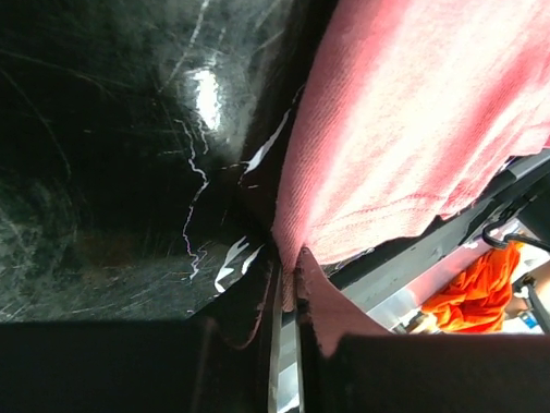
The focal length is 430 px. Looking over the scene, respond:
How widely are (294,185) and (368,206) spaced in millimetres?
64

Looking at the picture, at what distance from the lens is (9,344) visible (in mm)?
34

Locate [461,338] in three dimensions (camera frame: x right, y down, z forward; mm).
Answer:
(15, 11, 33)

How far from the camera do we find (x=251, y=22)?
7.2cm

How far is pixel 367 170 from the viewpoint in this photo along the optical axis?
13.6 cm

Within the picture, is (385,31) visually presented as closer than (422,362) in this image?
No

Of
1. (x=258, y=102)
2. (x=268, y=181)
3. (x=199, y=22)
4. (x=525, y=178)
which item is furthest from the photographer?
(x=525, y=178)

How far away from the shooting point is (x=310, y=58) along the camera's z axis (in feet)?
0.288

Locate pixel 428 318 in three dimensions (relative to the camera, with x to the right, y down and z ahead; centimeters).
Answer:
(31.4, 22.9, 85.6)

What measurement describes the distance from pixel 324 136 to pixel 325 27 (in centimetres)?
2.4

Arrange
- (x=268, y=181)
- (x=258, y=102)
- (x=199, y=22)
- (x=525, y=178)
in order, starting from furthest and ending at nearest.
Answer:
(x=525, y=178)
(x=268, y=181)
(x=258, y=102)
(x=199, y=22)

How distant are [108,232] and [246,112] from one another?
3.9 cm

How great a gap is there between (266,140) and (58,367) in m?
0.074

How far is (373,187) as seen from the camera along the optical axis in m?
0.151

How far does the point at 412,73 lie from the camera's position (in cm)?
10.6

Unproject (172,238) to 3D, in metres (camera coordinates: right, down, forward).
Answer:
(-0.026, 0.008, 0.109)

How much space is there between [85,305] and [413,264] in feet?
0.989

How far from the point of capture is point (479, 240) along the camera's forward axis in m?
0.515

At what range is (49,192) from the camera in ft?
0.244

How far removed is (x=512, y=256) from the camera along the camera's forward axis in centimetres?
87.8

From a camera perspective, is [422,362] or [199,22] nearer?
[422,362]

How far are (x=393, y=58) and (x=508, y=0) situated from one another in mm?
42

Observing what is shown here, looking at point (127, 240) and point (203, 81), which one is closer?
point (203, 81)
